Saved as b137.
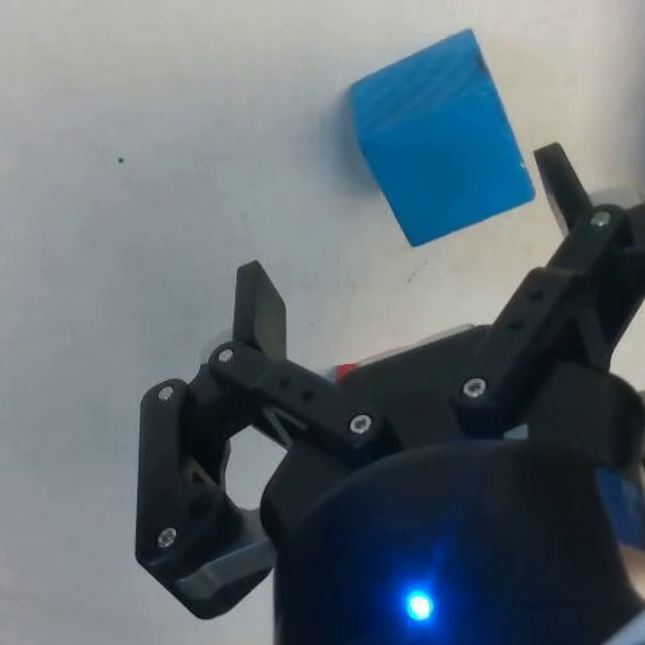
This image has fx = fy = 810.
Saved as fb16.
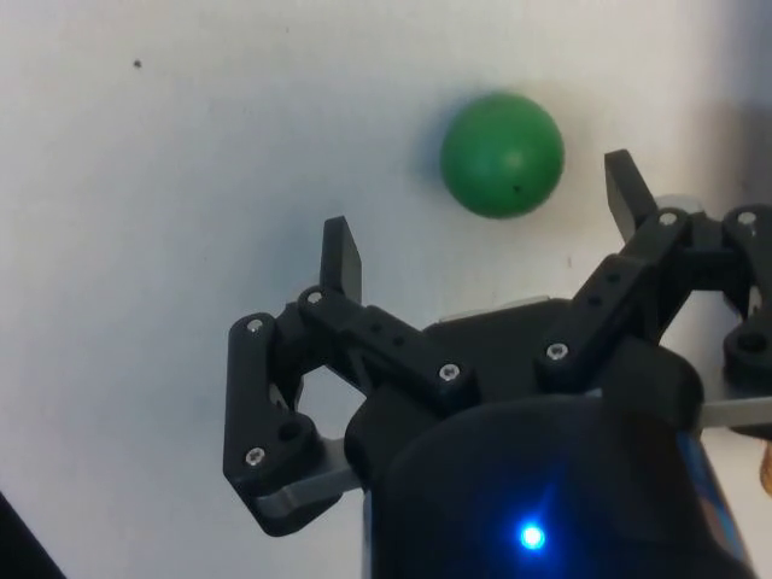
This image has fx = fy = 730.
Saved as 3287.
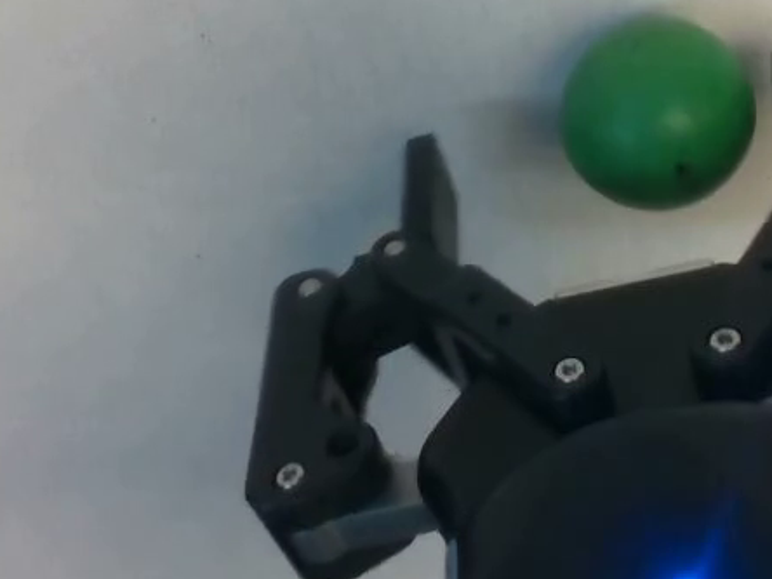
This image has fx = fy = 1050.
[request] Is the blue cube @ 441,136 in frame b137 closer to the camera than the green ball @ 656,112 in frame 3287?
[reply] no
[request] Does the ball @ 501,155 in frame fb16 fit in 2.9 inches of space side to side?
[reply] yes
